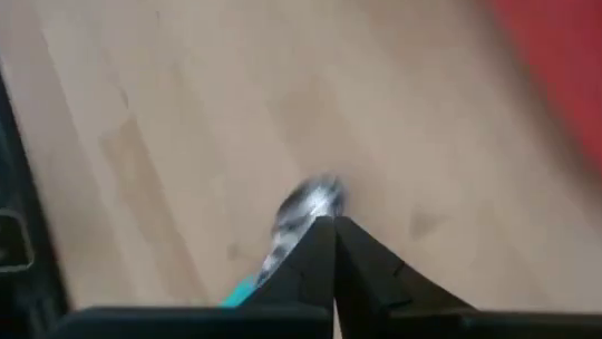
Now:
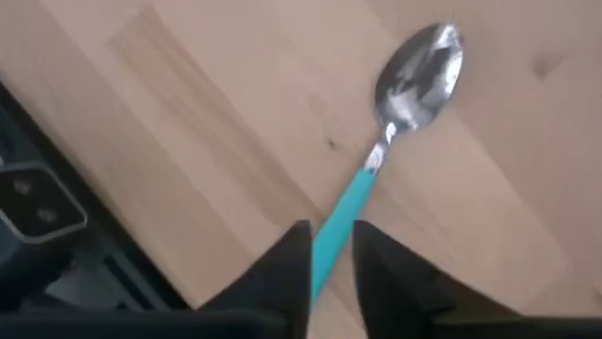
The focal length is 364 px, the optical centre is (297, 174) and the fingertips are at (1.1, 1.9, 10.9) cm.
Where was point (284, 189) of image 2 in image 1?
[189, 274]
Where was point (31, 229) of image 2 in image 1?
out of view
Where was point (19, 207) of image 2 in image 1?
out of view
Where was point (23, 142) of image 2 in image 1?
[15, 196]
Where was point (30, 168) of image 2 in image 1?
[7, 216]
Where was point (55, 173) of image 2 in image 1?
[25, 223]
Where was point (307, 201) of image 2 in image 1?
[202, 287]
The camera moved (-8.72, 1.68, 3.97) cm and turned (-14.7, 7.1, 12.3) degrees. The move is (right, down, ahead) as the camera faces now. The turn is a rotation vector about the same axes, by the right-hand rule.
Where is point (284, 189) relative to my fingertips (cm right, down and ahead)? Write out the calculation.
Same point in image 1: (189, 274)
Lens distortion: small
Corrected for the turn = (189, 274) rotated by (14.7, -7.1, -12.3) degrees = (158, 206)
Disparity in x = 158 - 284 = -126 px
Pixels from centre = 158 - 297 = -139 px
Depth = (focal length * move right - pixels from centre * move ahead) / disparity = (364 * (-8.72) - (-139) * 3.97) / (-126) = (-3174.08 - (-551.83)) / (-126) = -2622.25 / (-126) = 20.8 cm
Right of the camera = (x - centre x) * depth / focal length = (284 - 297) * 20.8 / 364 = -0.7 cm
Down from the camera = (y - centre y) * depth / focal length = (189 - 174) * 20.8 / 364 = 0.9 cm
Offset = (right, down, depth) - fingertips = (-0.7, 0.9, 20.8) - (1.1, 1.9, 10.9) = (-1.8, -1.0, 9.9) cm
Would closing now pinch that exact spot? no
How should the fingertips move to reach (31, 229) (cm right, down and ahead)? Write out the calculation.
Same point in image 1: out of view, so can't triangulate
Depth by eye ~ 16.6 cm
Right of the camera ~ -12.3 cm
Down from the camera ~ 2.6 cm
Offset = (right, down, depth) - fingertips = (-12.3, 2.6, 16.6) - (1.1, 1.9, 10.9) = (-13.4, 0.7, 5.7) cm
Would closing now pinch that exact spot? no
